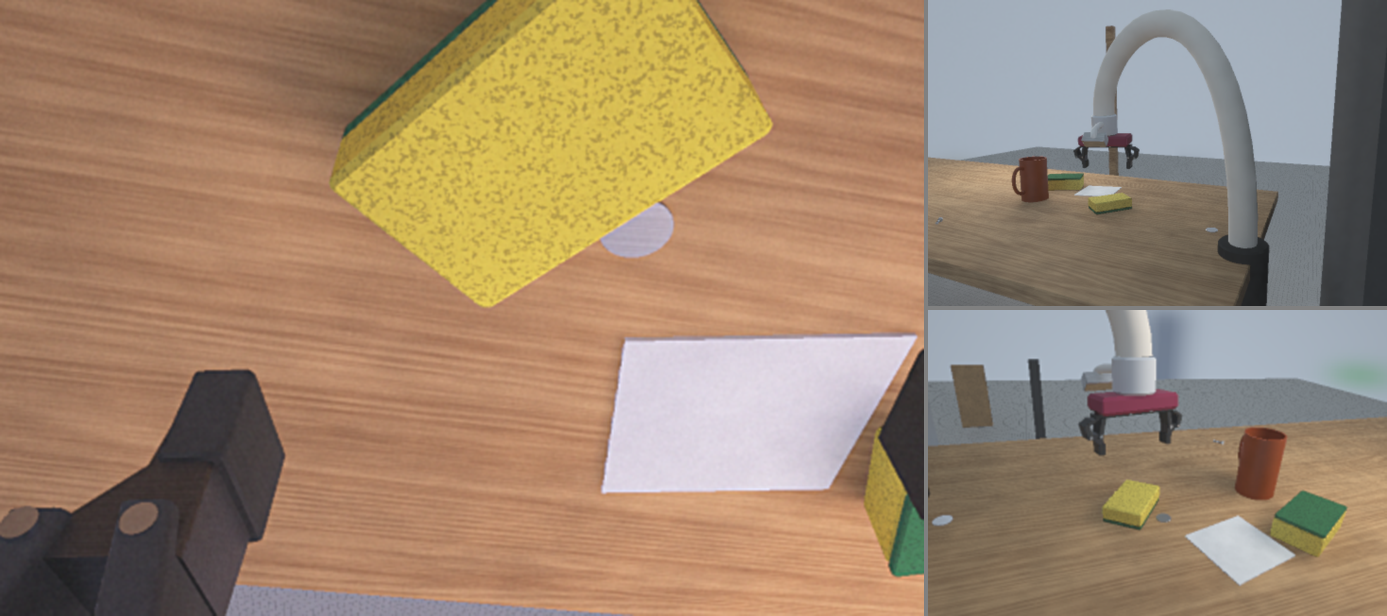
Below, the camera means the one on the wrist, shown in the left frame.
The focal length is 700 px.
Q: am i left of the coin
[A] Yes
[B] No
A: [A] Yes
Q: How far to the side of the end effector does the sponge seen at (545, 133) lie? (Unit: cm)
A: left 0.2 centimetres
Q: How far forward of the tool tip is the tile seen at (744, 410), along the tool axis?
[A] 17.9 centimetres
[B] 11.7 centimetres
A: [B] 11.7 centimetres
